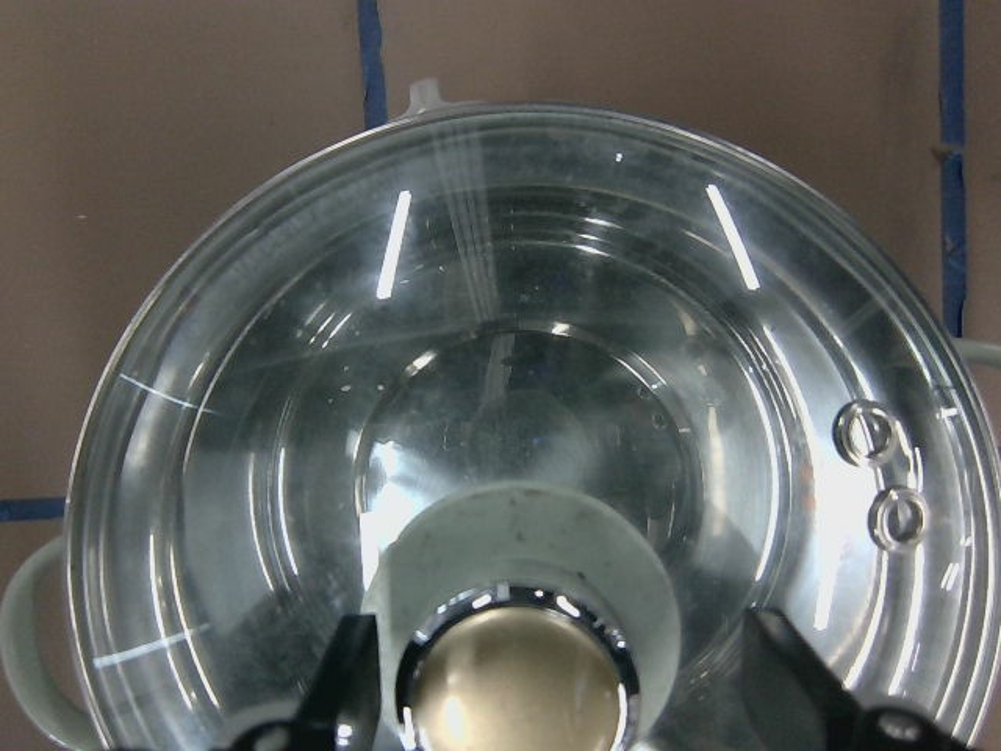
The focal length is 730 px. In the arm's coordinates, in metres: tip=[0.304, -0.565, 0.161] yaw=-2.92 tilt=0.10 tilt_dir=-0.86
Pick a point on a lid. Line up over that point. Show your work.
Lid: at (790, 445)
Where the gripper would land: (557, 637)
Offset right in the image ≈ 0.079 m
Offset up in the image ≈ 0.031 m
Image right, in the arm's axes = (cos(yaw), sin(yaw)) = (cos(-2.92), sin(-2.92)) = (-0.976, -0.220)
Image up, in the arm's axes = (-sin(yaw), cos(yaw)) = (0.220, -0.976)
Move = offset right × image right + offset up × image up = 0.079 × (-0.976, -0.220) + 0.031 × (0.220, -0.976) = (-0.070, -0.048) m
Goal = tip + move = (0.304, -0.565) + (-0.070, -0.048) = (0.234, -0.613) m
Distance to move = √((-0.070)² + (-0.048)²) = 0.085 m
Lined up before the move (within 0.02 m)? 0.085 ≥ 0.02, so no
